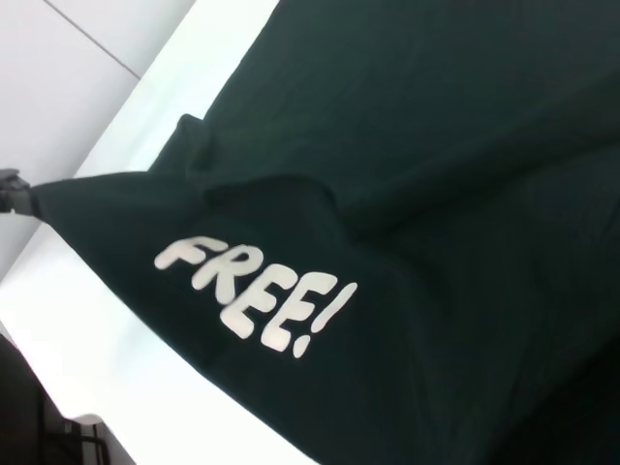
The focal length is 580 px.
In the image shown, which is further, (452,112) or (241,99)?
(241,99)

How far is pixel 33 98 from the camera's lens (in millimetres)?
848

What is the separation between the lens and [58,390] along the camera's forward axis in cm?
49.8

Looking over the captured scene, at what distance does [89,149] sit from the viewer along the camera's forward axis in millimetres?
900

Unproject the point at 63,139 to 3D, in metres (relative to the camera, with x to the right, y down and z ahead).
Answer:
(-0.375, -0.140, 0.881)

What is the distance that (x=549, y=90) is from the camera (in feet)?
1.07

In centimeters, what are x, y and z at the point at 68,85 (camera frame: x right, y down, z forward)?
(-36.4, -21.8, 87.1)

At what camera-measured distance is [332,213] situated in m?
0.38

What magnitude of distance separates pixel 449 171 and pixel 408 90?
102 millimetres

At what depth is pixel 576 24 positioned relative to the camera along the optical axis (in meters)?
0.34

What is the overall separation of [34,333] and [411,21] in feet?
1.56

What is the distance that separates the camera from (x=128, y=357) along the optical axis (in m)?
0.45

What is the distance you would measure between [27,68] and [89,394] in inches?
22.35

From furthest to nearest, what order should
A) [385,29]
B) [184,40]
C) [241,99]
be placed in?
[184,40] → [241,99] → [385,29]

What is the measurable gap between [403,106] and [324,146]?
0.07 m

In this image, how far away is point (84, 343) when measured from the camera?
0.53 m

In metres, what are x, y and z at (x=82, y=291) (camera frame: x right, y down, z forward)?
(-0.236, 0.058, 0.600)

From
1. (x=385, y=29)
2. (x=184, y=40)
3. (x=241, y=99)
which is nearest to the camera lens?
(x=385, y=29)

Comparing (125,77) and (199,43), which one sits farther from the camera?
(125,77)

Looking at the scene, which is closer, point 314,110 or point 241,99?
point 314,110

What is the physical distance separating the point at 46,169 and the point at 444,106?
691 mm

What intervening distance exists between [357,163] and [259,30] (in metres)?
0.33

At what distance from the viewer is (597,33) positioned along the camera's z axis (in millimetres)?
324
